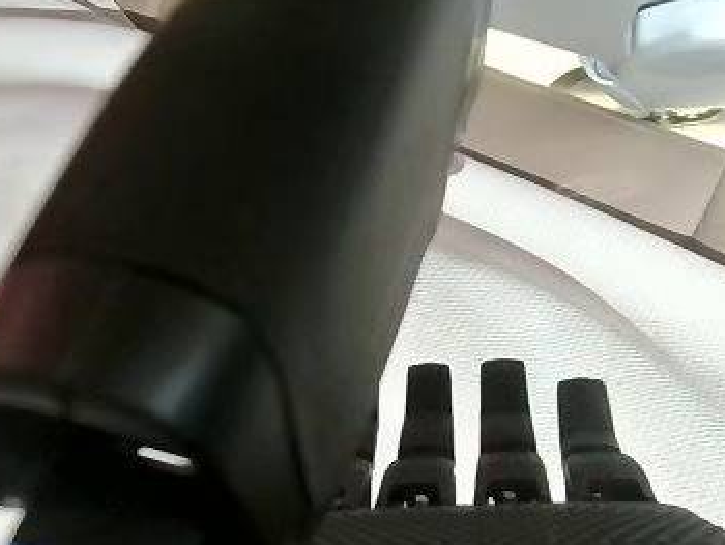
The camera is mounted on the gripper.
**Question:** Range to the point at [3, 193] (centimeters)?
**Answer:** Measured from the camera, the point at [3, 193] is 44.0 centimeters away.

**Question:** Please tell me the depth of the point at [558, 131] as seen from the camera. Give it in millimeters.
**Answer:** The point at [558, 131] is at a depth of 478 millimeters.

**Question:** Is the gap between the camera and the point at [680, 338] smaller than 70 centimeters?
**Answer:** Yes

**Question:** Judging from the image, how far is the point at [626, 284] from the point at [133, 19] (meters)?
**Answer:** A string stretched from the point at [626, 284] to the point at [133, 19] would measure 0.463 meters.

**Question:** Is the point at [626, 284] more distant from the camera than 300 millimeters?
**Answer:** Yes

